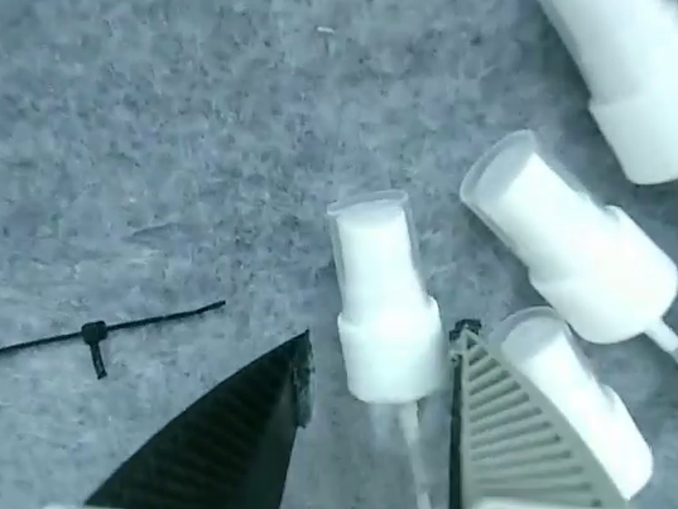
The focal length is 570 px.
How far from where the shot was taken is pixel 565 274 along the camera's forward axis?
10.9 cm

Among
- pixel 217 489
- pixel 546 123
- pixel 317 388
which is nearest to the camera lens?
pixel 217 489

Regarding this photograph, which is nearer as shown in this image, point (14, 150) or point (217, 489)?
point (217, 489)

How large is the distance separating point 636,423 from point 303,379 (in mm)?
83

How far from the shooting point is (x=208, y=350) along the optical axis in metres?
0.14

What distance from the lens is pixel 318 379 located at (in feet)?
0.46

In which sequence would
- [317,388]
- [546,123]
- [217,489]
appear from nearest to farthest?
[217,489] → [546,123] → [317,388]

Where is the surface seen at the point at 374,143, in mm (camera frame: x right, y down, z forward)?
(7, -23, 120)

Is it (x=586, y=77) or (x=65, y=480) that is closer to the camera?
(x=586, y=77)

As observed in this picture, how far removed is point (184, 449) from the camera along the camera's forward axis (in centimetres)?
9.5

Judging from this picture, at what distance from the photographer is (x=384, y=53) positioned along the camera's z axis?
11.4 centimetres

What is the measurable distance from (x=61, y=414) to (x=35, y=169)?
6.6cm

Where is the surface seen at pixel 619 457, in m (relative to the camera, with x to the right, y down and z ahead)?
(0.059, 0.043, 0.122)

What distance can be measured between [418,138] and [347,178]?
1.7 cm

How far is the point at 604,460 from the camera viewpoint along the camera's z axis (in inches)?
4.81

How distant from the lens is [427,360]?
0.12 meters

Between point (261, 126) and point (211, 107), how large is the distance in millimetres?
11

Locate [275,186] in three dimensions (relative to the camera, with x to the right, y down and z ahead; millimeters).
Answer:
(-14, -15, 124)

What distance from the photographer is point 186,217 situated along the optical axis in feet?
0.42

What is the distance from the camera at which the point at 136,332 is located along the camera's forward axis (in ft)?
0.46

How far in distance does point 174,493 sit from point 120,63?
8.4 centimetres

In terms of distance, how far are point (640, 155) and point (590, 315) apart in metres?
0.03

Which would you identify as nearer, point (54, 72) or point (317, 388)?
point (54, 72)
